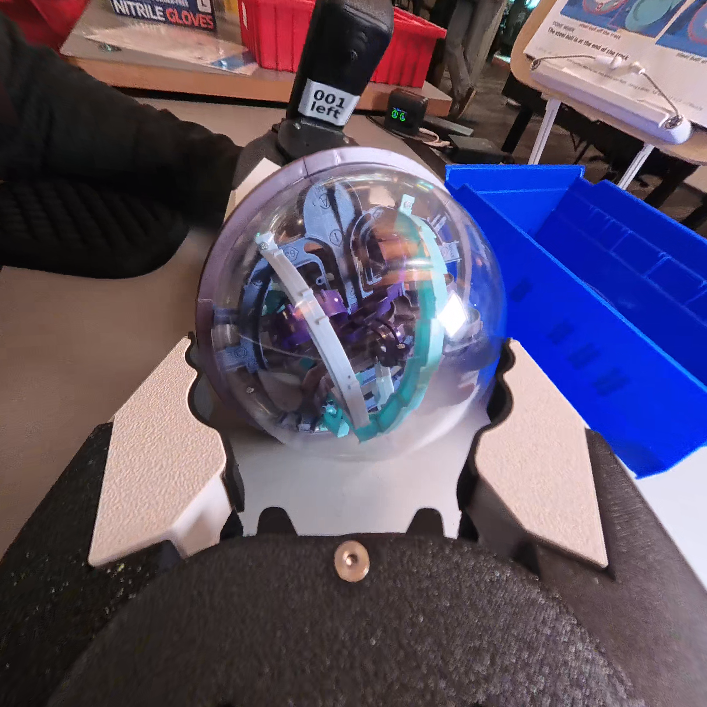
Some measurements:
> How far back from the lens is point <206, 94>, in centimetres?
54.6 cm
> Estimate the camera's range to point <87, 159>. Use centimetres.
29.6 cm
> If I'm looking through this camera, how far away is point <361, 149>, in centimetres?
12.7 cm
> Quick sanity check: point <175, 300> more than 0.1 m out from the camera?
yes
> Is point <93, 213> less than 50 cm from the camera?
yes
